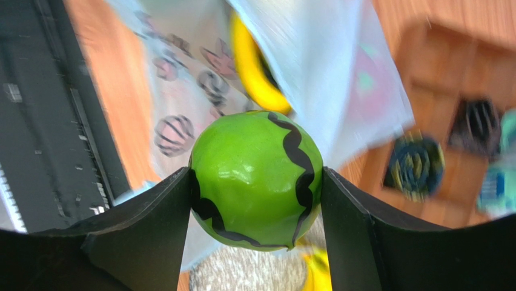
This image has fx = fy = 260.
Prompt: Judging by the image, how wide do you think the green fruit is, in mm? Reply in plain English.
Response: Width-wise, the green fruit comes in at 68 mm.

